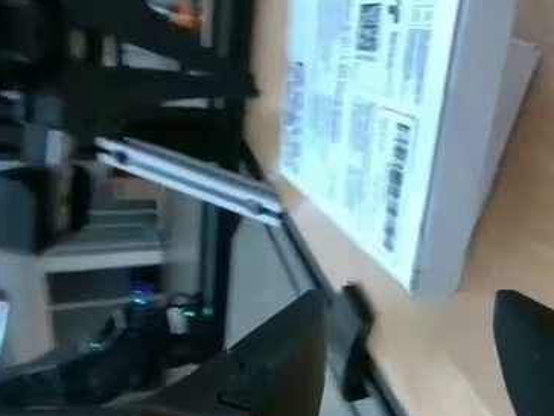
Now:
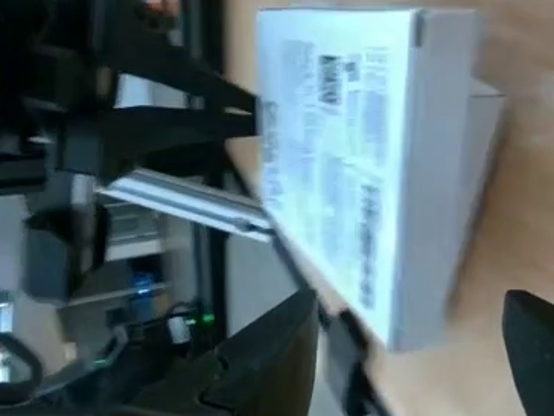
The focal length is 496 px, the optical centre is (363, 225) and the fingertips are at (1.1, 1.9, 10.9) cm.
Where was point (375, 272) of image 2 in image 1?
[401, 211]
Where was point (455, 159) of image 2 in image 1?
[489, 93]
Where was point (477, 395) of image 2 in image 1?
[480, 358]
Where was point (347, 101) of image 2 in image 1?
[388, 43]
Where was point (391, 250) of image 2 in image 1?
[419, 185]
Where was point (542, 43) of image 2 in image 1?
out of view
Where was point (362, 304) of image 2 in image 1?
[383, 248]
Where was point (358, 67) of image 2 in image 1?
[402, 9]
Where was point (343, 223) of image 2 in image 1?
[369, 168]
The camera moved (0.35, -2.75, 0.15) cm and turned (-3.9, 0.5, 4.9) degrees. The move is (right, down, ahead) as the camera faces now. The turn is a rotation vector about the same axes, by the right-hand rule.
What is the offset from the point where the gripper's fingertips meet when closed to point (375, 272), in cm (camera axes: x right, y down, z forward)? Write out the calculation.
Same point in image 1: (401, 211)
Lens distortion: small
Without the rotation = (401, 211) rotated by (3.9, -0.5, -4.9) degrees = (394, 174)
Parallax in y = 174 - 272 = -98 px
Pixels from centre = 174 - 225 = -51 px
Depth = (focal length * move down - pixels from centre * move ahead) / parallax = (496 * (-2.75) - (-51) * 0.15) / (-98) = (-1364 - (-7.65)) / (-98) = -1356.35 / (-98) = 13.8 cm
Right of the camera = (x - centre x) * depth / focal length = (375 - 363) * 13.8 / 496 = 0.3 cm
Down from the camera = (y - centre y) * depth / focal length = (272 - 225) * 13.8 / 496 = 1.3 cm
From the fingertips = (right, down, depth) - fingertips = (0.3, 1.3, 13.8) - (1.1, 1.9, 10.9) = (-0.8, -0.6, 2.9) cm
Between the fingers? no
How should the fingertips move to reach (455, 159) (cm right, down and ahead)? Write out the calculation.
Same point in image 1: (489, 93)
Lens distortion: small
Without the rotation = (489, 93) rotated by (3.9, -0.5, -4.9) degrees = (474, 46)
Parallax in y = 46 - 159 = -113 px
Pixels from centre = 46 - 225 = -179 px
Depth = (focal length * move down - pixels from centre * move ahead) / parallax = (496 * (-2.75) - (-179) * 0.15) / (-113) = (-1364 - (-26.85)) / (-113) = -1337.15 / (-113) = 11.8 cm
Right of the camera = (x - centre x) * depth / focal length = (455 - 363) * 11.8 / 496 = 2.2 cm
Down from the camera = (y - centre y) * depth / focal length = (159 - 225) * 11.8 / 496 = -1.6 cm
From the fingertips = (right, down, depth) - fingertips = (2.2, -1.6, 11.8) - (1.1, 1.9, 10.9) = (1.1, -3.5, 0.9) cm
Between the fingers? no
